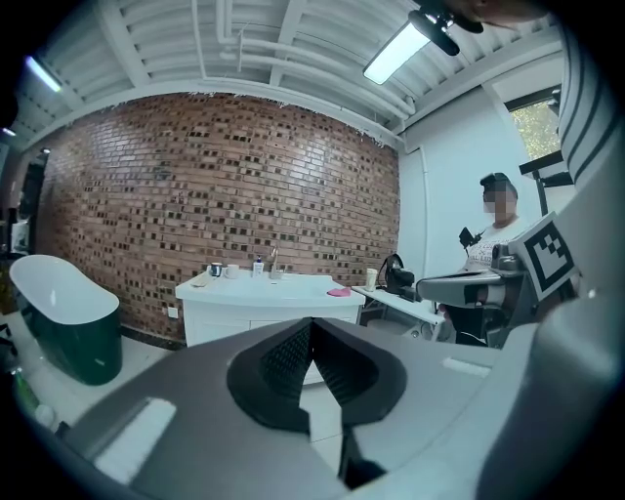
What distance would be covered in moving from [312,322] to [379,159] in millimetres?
2007

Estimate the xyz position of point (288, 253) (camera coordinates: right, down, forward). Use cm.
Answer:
(-20.5, 4.6, 120.7)

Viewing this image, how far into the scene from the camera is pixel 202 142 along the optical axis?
90.5 cm

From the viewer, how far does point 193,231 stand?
0.94 meters

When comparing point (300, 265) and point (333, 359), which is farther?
point (300, 265)

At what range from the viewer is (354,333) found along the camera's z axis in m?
0.08

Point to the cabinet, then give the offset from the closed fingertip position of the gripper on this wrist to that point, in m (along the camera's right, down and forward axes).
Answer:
(263, 305), offset (-0.245, 0.219, 0.543)

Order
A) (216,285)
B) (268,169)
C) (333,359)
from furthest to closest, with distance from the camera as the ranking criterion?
(268,169) > (216,285) > (333,359)

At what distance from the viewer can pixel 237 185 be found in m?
1.04

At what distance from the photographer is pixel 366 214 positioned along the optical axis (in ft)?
4.86

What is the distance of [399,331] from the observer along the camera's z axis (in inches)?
43.34

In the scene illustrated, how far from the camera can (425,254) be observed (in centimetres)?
129.4

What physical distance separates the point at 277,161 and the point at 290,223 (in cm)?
55.1

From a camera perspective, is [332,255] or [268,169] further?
[332,255]

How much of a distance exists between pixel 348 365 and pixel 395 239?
1.87m

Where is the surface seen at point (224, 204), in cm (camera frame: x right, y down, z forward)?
(-68.7, -33.4, 101.3)

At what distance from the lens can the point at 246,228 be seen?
3.552 feet

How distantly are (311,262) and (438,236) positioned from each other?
4.189 ft
